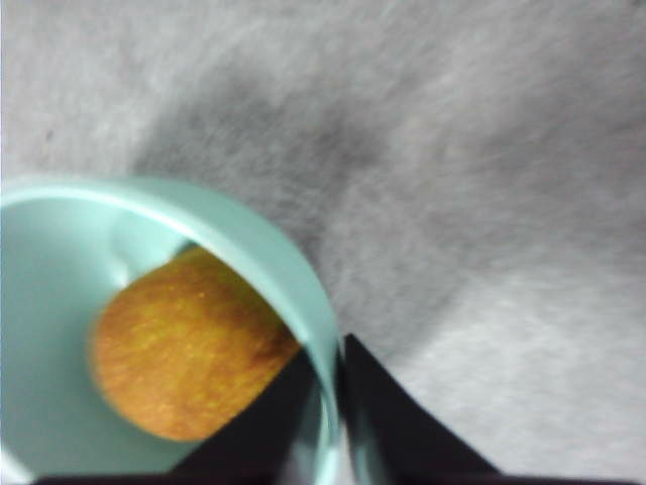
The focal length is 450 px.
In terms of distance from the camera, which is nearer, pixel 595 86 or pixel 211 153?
pixel 595 86

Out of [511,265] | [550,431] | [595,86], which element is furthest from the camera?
[550,431]

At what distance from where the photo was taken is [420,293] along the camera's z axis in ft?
0.490

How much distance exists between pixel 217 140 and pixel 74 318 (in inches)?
3.33

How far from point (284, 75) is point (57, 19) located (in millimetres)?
76

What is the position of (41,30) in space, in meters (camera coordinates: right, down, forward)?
(-0.092, -0.067, 0.144)

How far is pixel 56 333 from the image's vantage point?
0.526 ft

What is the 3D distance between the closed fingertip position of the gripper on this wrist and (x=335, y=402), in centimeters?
1.8

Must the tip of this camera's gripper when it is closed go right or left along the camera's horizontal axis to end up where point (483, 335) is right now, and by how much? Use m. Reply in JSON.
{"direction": "right", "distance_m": 0.049}

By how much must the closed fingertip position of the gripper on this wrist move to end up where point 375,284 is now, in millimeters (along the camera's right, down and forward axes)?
(14, -15, 29)

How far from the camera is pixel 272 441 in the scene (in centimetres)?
7.5

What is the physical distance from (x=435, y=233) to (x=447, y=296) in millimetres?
22

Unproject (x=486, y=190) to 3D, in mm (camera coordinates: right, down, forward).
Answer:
(44, -15, 131)

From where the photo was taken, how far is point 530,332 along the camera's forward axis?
14.5 centimetres

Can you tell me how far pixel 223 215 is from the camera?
0.126m

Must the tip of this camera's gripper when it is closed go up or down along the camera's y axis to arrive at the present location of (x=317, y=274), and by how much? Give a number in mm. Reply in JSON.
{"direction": "up", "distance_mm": 18}

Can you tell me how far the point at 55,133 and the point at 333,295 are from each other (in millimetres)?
112

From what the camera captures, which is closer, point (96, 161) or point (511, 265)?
point (511, 265)

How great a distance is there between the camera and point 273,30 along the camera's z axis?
5.03 inches

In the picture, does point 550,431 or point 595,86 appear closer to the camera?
point 595,86

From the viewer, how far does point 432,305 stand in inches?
5.90

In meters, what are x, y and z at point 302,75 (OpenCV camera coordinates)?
(-0.008, -0.048, 0.131)

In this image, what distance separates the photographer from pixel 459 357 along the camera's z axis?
0.155 metres

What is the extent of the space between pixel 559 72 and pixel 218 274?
106mm

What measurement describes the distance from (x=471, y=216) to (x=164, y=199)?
86 millimetres

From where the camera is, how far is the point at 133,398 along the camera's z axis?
135mm

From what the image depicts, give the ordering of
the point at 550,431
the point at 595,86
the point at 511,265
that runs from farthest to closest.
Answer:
the point at 550,431 > the point at 511,265 > the point at 595,86
